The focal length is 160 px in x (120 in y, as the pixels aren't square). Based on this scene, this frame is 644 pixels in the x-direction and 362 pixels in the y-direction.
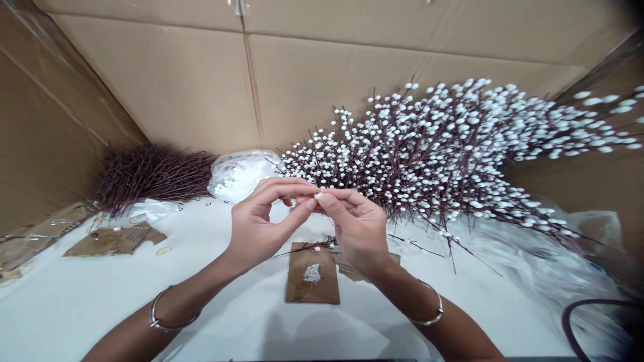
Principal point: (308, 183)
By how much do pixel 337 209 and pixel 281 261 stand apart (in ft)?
0.85

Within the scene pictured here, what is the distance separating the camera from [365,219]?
16.9cm

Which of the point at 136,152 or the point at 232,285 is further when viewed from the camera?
the point at 136,152

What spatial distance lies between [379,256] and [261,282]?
10.11 inches

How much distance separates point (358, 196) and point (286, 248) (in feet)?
0.88

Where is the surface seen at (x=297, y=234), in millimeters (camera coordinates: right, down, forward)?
(-26, 166, 391)

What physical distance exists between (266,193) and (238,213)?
0.03 meters

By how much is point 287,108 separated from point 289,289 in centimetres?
54.2

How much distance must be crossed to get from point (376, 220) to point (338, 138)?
0.33 meters

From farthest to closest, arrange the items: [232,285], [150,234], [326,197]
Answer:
[150,234], [232,285], [326,197]

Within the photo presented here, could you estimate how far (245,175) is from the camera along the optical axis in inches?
18.61

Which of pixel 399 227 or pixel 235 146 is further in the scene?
pixel 235 146

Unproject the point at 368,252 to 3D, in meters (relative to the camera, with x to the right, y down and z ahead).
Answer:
(0.058, 0.087, 0.152)

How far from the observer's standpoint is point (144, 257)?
0.32 metres

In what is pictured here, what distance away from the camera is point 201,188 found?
472 millimetres

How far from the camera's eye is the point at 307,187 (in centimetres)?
15.8

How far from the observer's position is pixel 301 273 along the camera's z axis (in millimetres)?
314

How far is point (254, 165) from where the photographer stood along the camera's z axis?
0.47m

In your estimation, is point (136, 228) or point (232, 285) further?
point (136, 228)

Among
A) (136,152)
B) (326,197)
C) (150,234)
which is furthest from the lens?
(136,152)

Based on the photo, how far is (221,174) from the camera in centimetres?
46.2

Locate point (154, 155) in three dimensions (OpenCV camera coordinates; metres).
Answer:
(-0.430, -0.106, 0.444)

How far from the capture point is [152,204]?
422 mm
